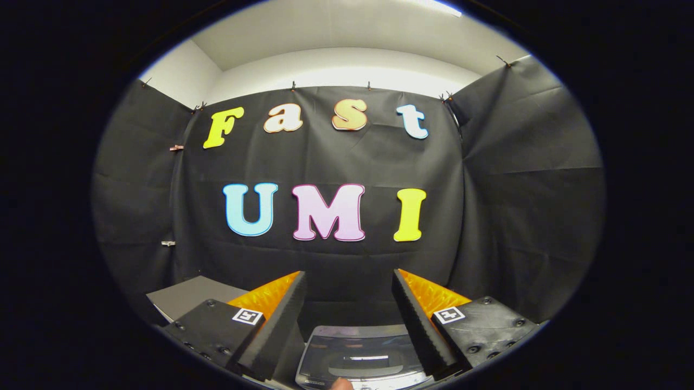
**What distance separates point <355, 223> from the camera?**
706 millimetres

**Depth to point <441, 220>, please.**
731 millimetres

**How far is point <207, 223> from where the picture was taken?**
629 millimetres

**distance camera point <425, 218>**
739 millimetres

**How distant is point <315, 265> from point <441, 220>?**
610 millimetres

